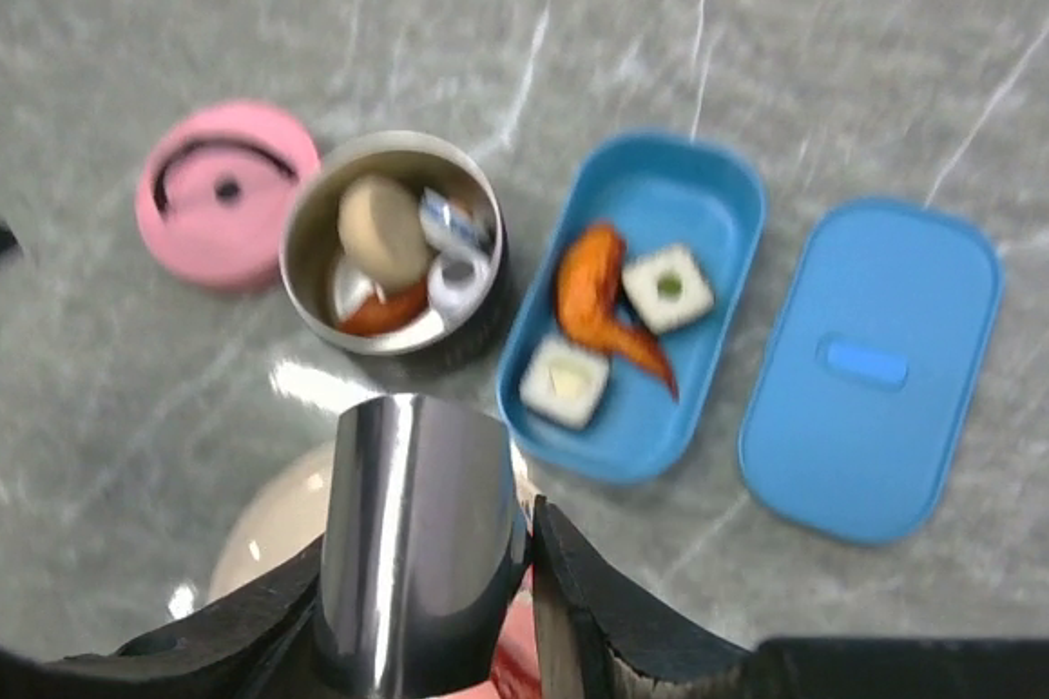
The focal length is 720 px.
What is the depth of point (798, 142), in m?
0.416
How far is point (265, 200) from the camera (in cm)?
43.7
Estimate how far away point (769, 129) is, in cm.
42.0
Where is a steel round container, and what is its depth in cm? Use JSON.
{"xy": [439, 339], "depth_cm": 35.4}
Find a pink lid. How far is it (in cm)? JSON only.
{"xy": [221, 180], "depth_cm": 44.2}
